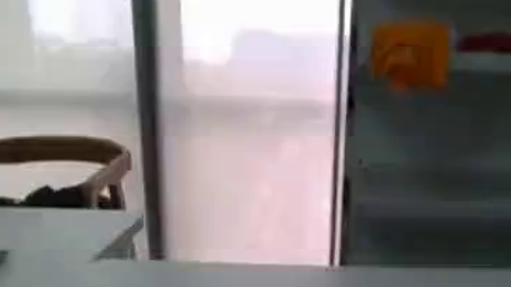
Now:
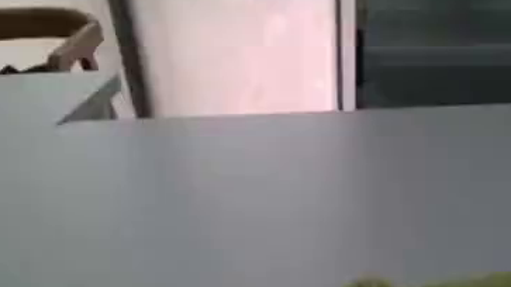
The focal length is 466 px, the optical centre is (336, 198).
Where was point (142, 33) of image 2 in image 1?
[166, 164]
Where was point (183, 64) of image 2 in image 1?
[198, 192]
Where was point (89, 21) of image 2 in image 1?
[122, 152]
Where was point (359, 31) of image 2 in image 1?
[346, 182]
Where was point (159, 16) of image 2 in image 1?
[183, 151]
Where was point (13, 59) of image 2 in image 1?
[53, 179]
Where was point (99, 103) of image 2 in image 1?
[125, 239]
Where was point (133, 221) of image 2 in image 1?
out of view
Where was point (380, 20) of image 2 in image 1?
[371, 172]
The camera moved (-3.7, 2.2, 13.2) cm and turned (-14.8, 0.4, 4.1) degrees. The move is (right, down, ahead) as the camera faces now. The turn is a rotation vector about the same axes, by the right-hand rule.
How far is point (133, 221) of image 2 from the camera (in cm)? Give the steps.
Same point in image 1: out of view, so can't triangulate
Depth by eye ≈ 31.4 cm
